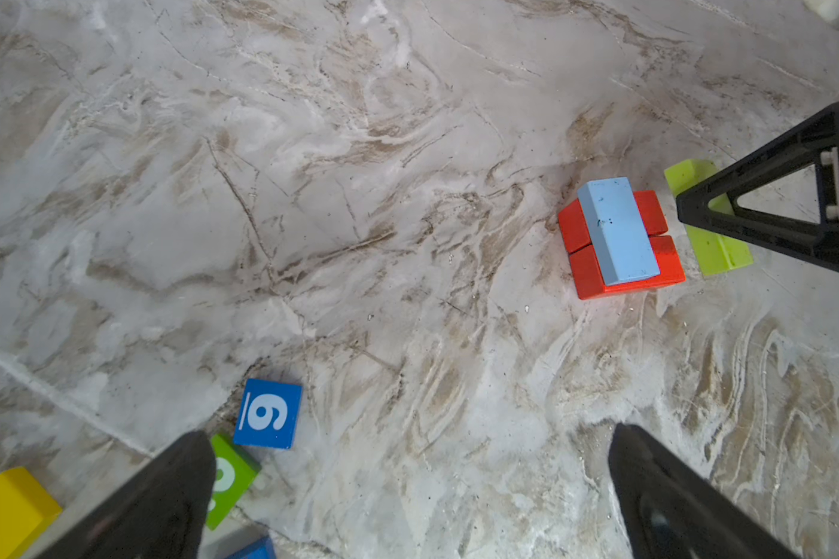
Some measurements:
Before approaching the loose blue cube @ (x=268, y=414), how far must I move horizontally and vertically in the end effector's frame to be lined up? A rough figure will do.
left: 8 centimeters, then down: 9 centimeters

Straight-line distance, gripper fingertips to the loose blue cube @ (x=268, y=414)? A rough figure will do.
15 centimeters

